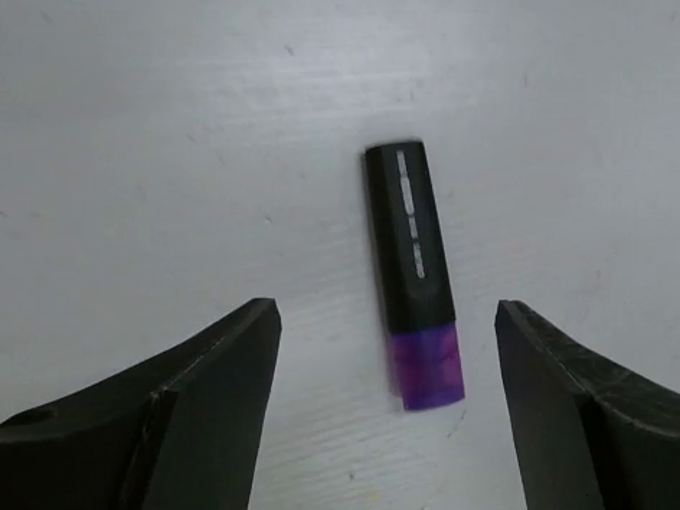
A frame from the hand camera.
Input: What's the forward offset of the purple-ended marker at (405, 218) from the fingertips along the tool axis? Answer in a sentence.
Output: In the pointing direction, the distance still to close between the jaws and the purple-ended marker at (405, 218) is 0.059 m.
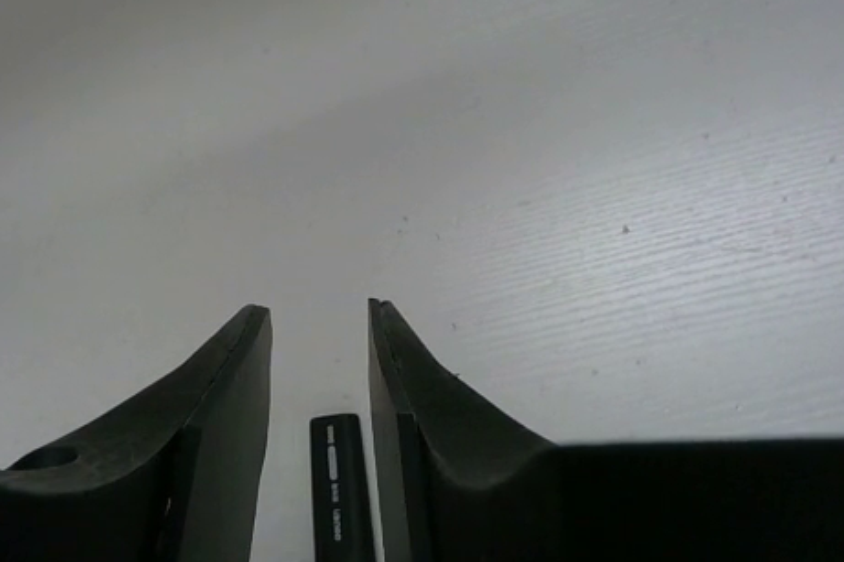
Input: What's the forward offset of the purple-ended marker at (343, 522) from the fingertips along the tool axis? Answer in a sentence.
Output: In the pointing direction, the distance still to close between the jaws and the purple-ended marker at (343, 522) is 0.018 m.
